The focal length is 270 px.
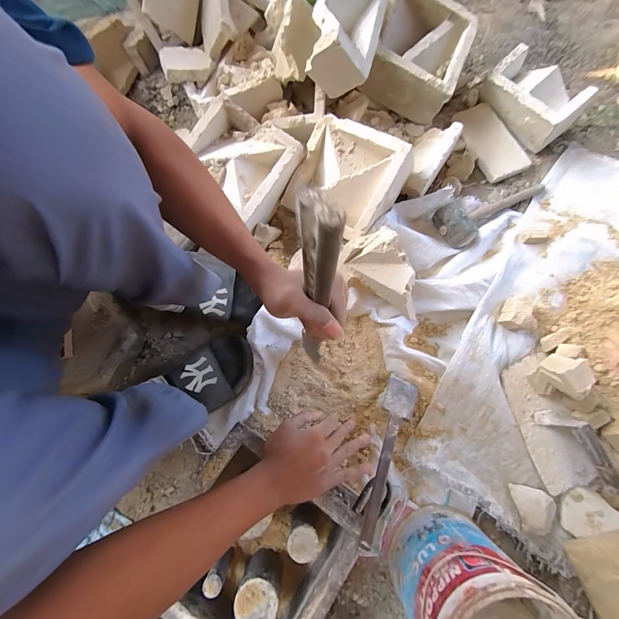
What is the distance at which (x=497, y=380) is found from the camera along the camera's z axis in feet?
1.724

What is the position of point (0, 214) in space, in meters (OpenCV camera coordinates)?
(-0.149, -0.046, 0.132)

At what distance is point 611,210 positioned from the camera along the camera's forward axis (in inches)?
23.93

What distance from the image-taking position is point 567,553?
45.8 centimetres

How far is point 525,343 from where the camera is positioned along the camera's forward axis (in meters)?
0.560

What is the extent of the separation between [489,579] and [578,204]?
2.482ft

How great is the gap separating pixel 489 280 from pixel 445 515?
0.440 metres

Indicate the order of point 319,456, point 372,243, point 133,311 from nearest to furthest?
point 319,456 → point 372,243 → point 133,311

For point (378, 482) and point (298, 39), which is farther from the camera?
point (298, 39)

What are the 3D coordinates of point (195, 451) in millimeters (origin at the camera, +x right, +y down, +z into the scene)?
(-215, 268, 520)

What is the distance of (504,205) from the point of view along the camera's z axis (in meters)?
0.632

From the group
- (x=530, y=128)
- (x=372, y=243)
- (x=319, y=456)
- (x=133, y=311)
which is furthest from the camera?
(x=530, y=128)

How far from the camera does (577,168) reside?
0.655 m

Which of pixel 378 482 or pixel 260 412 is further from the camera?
pixel 260 412

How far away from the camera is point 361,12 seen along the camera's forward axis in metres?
0.532

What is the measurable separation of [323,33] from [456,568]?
2.866 feet

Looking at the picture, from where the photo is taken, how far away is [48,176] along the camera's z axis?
13.5 centimetres

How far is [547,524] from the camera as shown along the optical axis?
463mm

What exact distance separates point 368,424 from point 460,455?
0.176m

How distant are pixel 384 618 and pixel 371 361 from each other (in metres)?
0.424

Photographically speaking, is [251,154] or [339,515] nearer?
[339,515]

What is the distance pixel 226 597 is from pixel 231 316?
1.445ft

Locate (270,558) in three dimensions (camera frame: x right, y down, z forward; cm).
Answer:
(-6.1, 39.4, 43.5)
